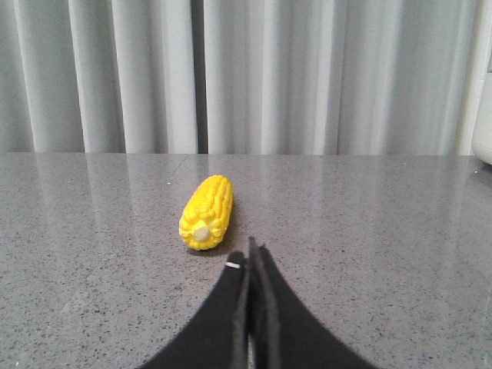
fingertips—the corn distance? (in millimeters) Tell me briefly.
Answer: Straight-line range from the fingertips to the corn: 248 mm.
